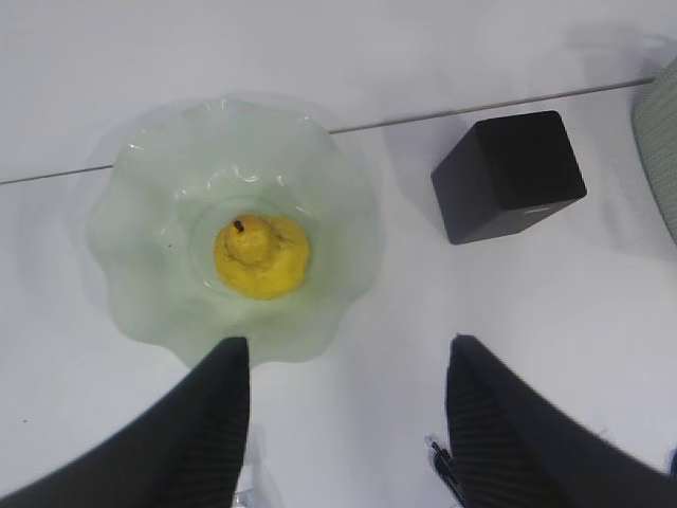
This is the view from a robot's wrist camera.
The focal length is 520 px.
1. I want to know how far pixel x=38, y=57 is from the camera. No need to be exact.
~47 cm
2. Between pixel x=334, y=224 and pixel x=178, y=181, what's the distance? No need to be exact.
~14 cm
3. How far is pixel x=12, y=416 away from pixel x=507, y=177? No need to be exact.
~41 cm
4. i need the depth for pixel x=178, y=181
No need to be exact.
~44 cm
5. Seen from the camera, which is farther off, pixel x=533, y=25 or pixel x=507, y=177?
Pixel x=533, y=25
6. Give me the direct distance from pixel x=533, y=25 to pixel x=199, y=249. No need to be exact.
~42 cm
